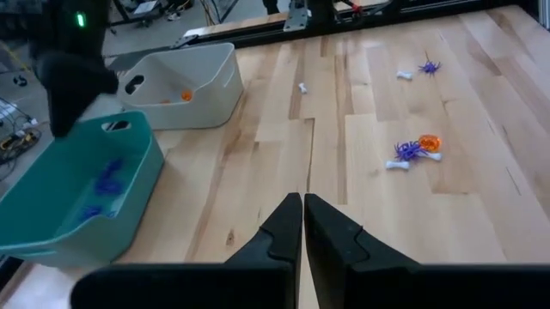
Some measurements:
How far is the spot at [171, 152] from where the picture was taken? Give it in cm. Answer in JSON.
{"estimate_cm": 44.0}
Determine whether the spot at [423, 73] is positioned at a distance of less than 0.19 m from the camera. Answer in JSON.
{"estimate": false}
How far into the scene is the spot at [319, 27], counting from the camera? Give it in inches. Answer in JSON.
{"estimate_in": 23.4}
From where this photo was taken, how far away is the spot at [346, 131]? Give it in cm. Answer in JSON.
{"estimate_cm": 38.4}
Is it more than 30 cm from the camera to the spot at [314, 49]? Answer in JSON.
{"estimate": true}
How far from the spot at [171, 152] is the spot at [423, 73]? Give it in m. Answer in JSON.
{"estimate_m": 0.416}
